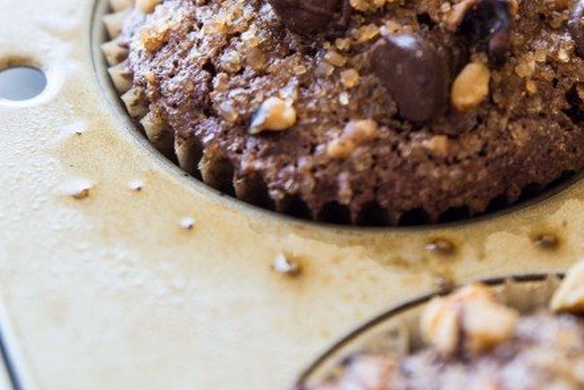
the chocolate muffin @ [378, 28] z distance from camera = 241 millimeters
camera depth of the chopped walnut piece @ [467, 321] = 220 millimeters
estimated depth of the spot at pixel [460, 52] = 243 millimeters
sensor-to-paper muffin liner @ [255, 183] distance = 241 millimeters
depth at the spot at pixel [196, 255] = 234 millimeters
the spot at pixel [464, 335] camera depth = 219 millimeters
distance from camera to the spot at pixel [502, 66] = 244 millimeters
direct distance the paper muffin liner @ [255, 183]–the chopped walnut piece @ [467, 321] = 36 millimeters
